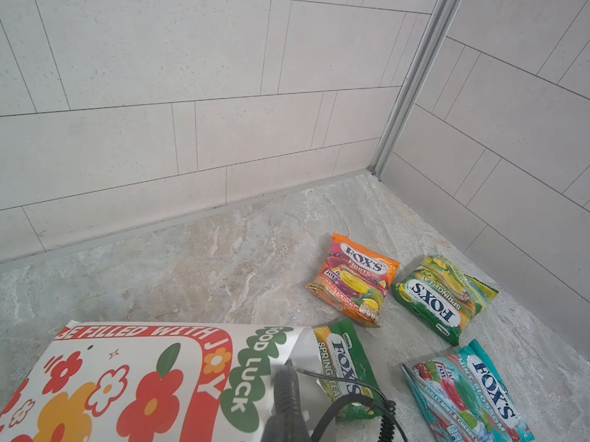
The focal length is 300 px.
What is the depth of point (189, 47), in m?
0.432
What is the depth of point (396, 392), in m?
0.439
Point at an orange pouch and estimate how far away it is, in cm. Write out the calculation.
Location: (351, 282)
Edges: (323, 265), (385, 296)
Span in pixels = √((385 - 323)² + (296 - 265)²) = 69 px
Actual span ≈ 12.0 cm
Depth = focal length × actual span / span in pixels = 300 × 12.0 / 69 = 52.2 cm
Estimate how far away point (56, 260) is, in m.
0.475
